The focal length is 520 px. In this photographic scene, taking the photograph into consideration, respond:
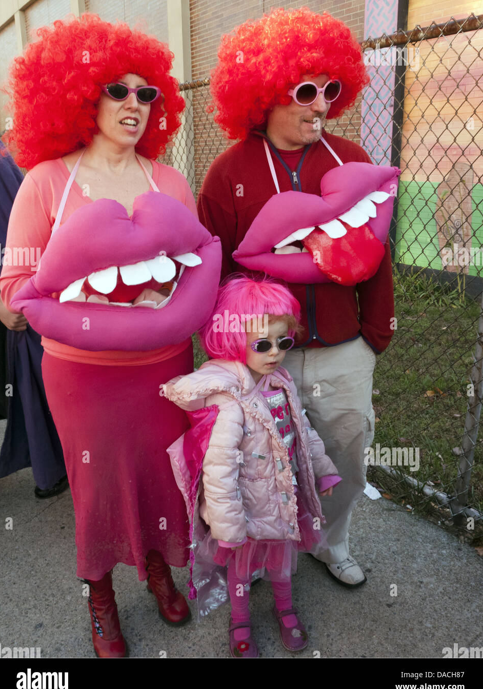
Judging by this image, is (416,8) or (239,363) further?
(416,8)

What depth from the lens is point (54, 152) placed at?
1743mm

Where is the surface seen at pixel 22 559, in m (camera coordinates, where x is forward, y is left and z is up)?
(2.49, 1.06, -1.04)

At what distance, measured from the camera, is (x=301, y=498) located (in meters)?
1.98

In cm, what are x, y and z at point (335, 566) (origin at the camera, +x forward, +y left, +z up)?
(230, -42, -99)

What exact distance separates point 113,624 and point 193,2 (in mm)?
10583

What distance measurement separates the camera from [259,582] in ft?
7.54

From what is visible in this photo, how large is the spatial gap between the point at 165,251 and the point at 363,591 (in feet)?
5.52

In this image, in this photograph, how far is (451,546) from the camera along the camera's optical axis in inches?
96.9

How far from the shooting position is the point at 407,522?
2656mm

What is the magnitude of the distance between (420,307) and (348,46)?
417cm

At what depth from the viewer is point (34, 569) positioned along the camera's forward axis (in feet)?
7.94

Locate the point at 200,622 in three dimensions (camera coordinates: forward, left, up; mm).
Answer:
(2096, 165, -1126)

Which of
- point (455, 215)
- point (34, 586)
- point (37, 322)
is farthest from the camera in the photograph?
point (455, 215)

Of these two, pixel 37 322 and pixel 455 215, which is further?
pixel 455 215

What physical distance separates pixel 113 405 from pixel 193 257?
0.57m

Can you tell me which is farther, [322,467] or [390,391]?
[390,391]

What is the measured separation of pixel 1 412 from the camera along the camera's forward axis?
278 cm

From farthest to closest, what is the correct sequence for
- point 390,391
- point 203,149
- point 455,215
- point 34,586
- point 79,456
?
1. point 203,149
2. point 455,215
3. point 390,391
4. point 34,586
5. point 79,456

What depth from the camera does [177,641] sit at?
2009 millimetres

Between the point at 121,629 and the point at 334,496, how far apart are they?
102 centimetres

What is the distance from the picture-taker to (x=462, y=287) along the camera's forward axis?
5.95 metres

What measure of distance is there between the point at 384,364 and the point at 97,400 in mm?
3310
